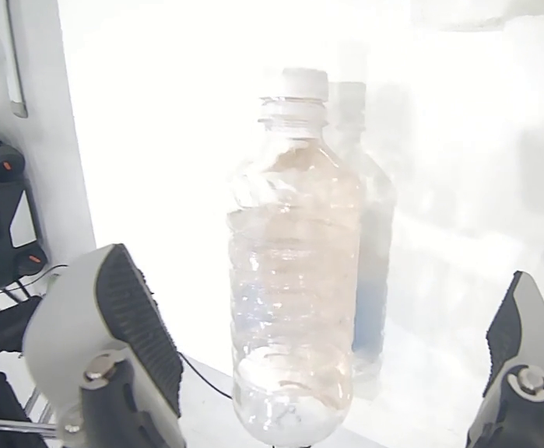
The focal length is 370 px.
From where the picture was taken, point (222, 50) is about 221 mm away.
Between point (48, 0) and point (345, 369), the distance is 1595 mm.
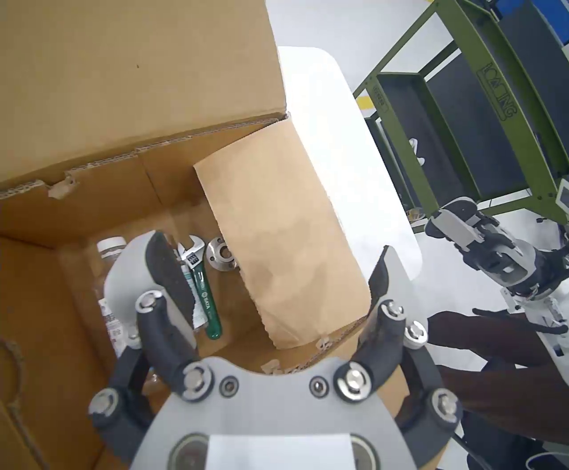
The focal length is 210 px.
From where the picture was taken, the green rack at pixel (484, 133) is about 943 mm away.
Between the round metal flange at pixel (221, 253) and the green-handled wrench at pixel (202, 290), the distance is 61 mm.
